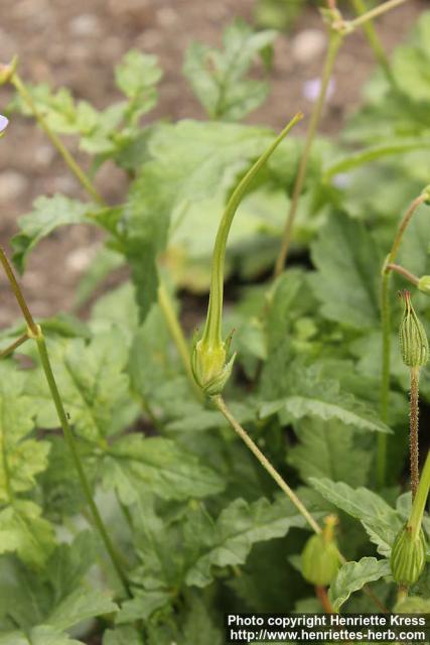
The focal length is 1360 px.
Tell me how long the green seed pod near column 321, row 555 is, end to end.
It comes to about 16 millimetres.
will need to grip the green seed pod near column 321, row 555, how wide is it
Probably around 9 millimetres.
